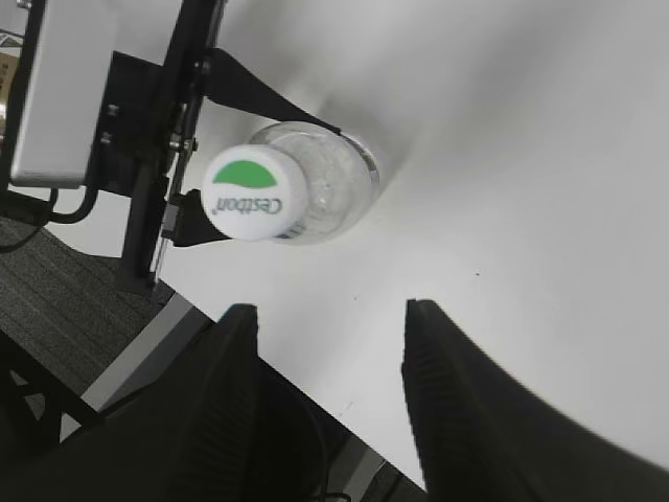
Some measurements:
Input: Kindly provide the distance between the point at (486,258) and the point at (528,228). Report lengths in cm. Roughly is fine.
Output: Around 3 centimeters, point to point.
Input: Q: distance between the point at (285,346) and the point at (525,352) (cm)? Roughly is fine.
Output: About 16 centimeters.
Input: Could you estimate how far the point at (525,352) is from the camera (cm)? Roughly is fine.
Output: Somewhere near 32 centimeters.
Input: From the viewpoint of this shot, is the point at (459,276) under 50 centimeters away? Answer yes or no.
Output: yes
